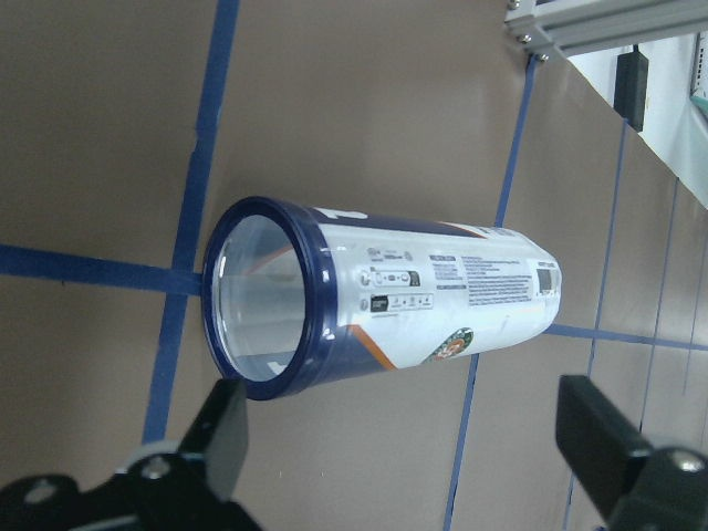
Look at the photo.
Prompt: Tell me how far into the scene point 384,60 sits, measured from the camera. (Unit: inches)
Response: 11.3

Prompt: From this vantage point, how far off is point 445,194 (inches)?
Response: 13.5

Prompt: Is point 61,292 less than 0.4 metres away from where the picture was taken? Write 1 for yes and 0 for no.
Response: 1

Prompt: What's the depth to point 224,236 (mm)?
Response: 213

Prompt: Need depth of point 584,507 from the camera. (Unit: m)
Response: 0.595

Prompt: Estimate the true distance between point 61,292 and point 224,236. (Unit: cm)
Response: 6.2

